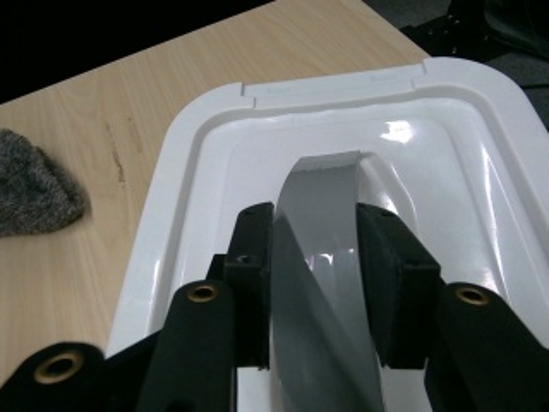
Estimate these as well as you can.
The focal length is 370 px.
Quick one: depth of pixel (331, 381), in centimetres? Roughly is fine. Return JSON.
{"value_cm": 8}
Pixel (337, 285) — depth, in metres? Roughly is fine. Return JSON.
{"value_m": 0.09}
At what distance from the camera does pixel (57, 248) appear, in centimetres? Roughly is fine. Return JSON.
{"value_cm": 32}
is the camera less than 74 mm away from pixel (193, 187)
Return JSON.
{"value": false}
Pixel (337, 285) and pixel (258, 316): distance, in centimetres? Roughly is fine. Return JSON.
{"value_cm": 2}
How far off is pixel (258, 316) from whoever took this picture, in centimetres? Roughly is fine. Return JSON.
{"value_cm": 7}
